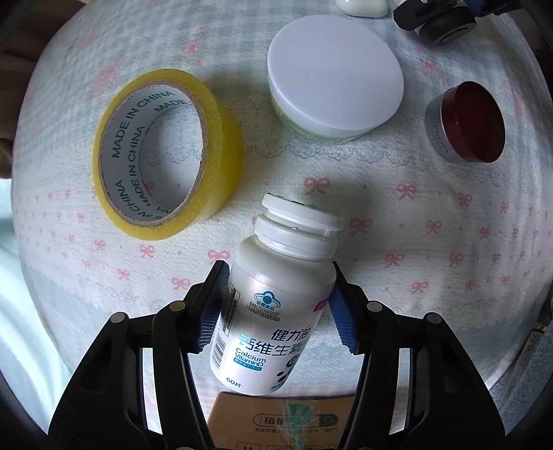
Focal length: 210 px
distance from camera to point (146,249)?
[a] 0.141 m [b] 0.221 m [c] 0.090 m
[a]
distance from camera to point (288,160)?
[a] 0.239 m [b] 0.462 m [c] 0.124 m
[c]
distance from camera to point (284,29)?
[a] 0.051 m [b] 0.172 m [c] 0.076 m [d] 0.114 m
[c]
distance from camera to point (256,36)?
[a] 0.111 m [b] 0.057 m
[a]
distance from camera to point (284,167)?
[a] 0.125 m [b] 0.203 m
[a]
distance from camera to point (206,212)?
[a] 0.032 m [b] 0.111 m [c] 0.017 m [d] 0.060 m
[b]
